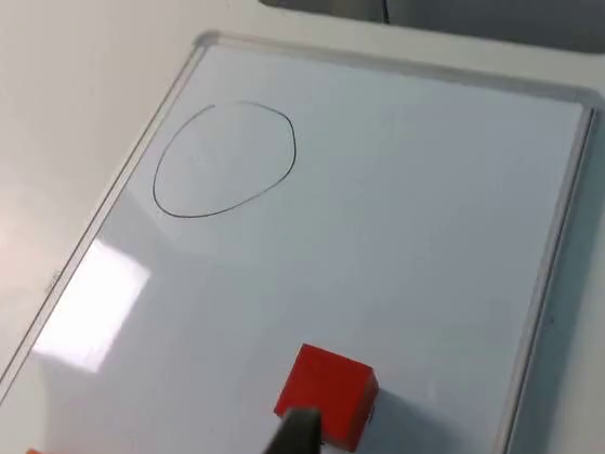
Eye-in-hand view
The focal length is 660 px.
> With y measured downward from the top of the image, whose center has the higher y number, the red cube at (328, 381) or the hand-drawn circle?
the red cube
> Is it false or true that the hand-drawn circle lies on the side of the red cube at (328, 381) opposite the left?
false
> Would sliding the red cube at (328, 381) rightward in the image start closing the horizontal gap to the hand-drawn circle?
no
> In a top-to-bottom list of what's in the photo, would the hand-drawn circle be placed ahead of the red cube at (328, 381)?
yes
